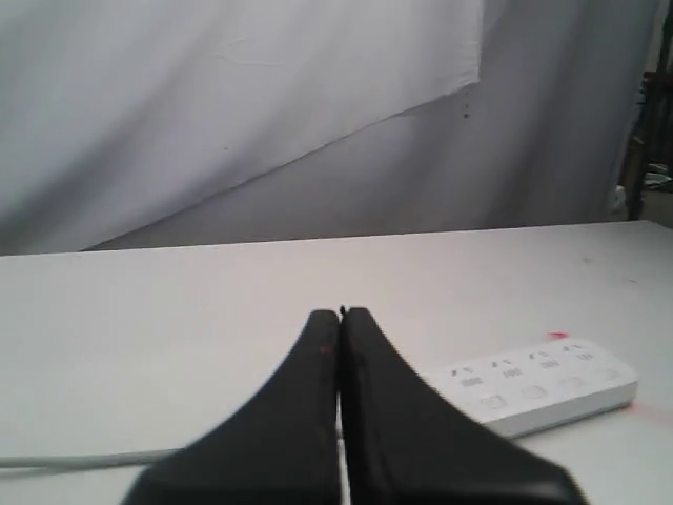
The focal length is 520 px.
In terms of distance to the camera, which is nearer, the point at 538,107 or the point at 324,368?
the point at 324,368

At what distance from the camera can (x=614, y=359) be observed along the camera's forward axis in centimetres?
47.0

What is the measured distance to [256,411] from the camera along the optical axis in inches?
2.88

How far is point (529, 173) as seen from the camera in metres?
1.116

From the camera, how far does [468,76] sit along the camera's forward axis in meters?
0.990

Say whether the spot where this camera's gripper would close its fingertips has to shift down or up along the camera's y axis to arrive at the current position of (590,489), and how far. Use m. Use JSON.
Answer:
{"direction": "down", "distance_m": 0.148}

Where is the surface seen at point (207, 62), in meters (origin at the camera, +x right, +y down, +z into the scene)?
(-0.197, -0.258, 0.807)

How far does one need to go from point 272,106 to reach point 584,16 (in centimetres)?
63.9

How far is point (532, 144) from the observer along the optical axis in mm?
1092

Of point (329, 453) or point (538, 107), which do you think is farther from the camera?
point (538, 107)

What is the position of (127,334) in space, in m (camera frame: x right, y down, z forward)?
(-0.192, 0.097, 0.484)

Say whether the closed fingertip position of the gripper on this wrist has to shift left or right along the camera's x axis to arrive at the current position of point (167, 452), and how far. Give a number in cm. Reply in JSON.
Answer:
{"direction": "left", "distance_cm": 11.6}

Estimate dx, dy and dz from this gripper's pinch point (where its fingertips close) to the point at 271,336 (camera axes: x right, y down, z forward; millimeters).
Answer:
(-62, 71, 379)

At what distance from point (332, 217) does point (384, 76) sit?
0.275 metres

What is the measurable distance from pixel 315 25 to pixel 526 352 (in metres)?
0.623

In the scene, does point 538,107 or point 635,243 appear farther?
point 538,107

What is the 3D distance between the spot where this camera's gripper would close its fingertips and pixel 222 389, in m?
0.333

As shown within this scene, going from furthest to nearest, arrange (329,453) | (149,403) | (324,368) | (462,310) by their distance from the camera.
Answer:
(462,310) > (149,403) > (324,368) > (329,453)

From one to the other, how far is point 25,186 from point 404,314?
58.0 cm

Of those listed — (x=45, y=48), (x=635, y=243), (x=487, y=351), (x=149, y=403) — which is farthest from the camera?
(x=635, y=243)

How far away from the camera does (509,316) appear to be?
0.575 metres

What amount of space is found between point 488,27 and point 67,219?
0.797 m

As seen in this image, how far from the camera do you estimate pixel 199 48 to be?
79.4 centimetres

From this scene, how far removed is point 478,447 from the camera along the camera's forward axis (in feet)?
0.206

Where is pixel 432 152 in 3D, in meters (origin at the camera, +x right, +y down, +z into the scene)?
(0.194, -0.153, 1.024)

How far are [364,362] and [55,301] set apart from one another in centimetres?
52.5

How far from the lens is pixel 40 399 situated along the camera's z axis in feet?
1.307
